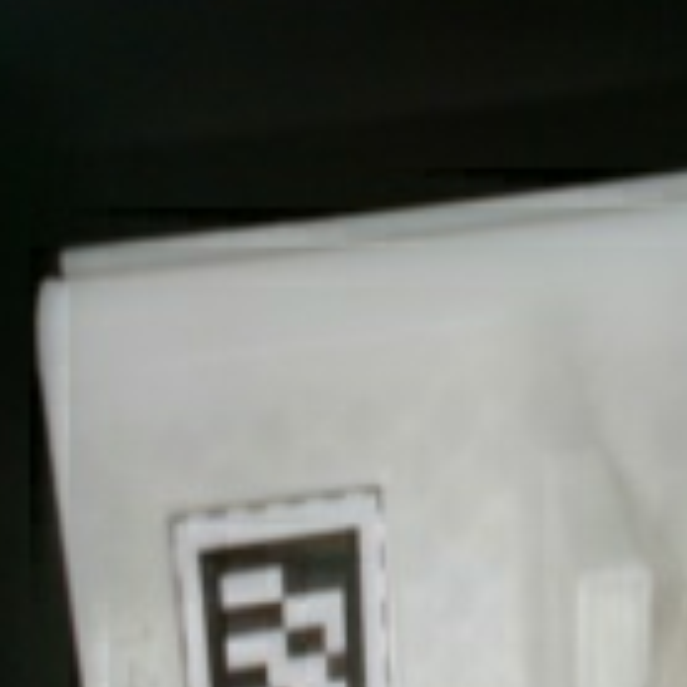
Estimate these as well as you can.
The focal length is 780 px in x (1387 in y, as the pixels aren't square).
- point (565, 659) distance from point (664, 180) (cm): 3.7
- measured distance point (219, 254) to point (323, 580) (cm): 2.6
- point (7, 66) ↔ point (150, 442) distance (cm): 3.2
